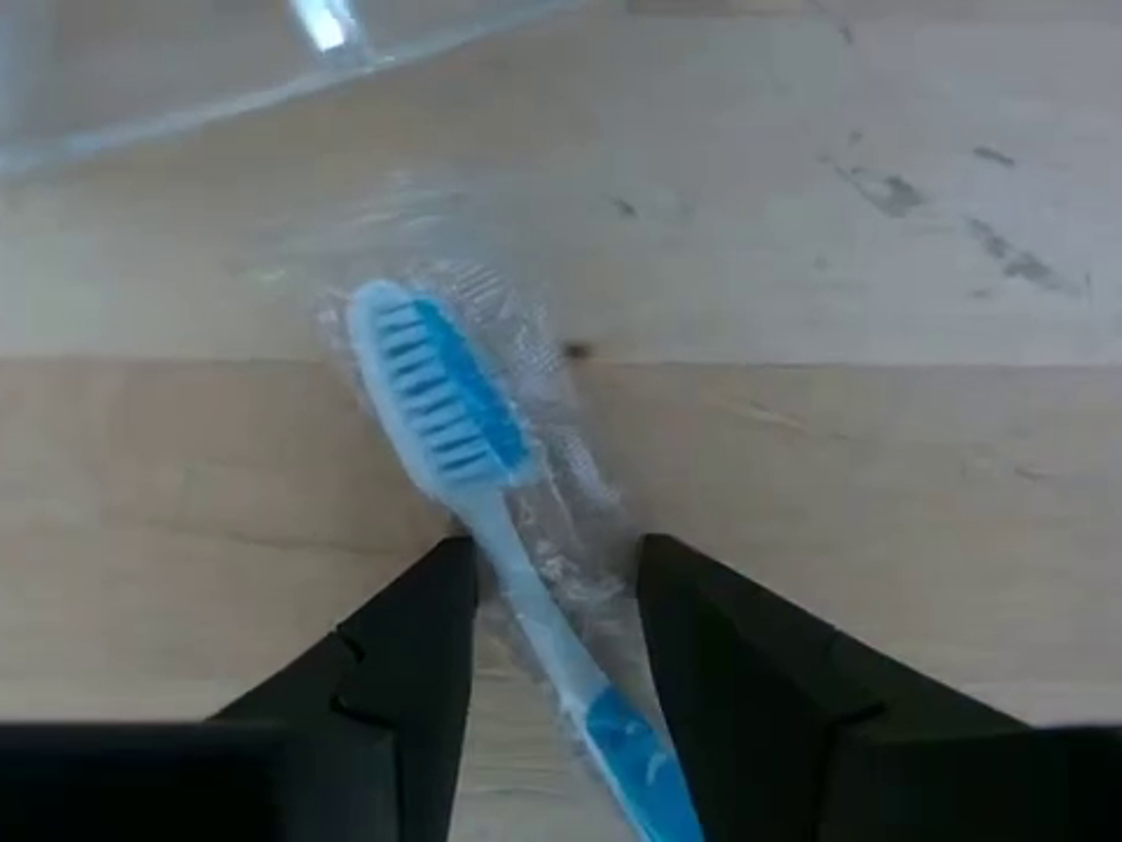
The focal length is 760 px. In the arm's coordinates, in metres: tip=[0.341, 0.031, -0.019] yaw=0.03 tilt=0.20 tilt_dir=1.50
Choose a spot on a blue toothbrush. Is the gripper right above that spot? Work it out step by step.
Blue toothbrush: pixel (438, 410)
Where the gripper would land: (550, 560)
Gap right in the image ≈ -0.015 m
Gap up in the image ≈ 0.023 m
Image right, in the arm's axes = (cos(yaw), sin(yaw)) = (cos(0.03), sin(0.03)) = (1.000, 0.030)
Image up, in the arm's axes = (-sin(yaw), cos(yaw)) = (-0.030, 1.000)
Move = gap right · image right + gap up · image up = -0.015 · (1.000, 0.030) + 0.023 · (-0.030, 1.000) = (-0.016, 0.023) m
Goal = tip + move = (0.341, 0.031) + (-0.016, 0.023) = (0.325, 0.054) m
Distance to move = √((-0.016)² + 0.023²) = 0.028 m
Lined up (within 0.02 m)? 0.028 ≥ 0.02, so no
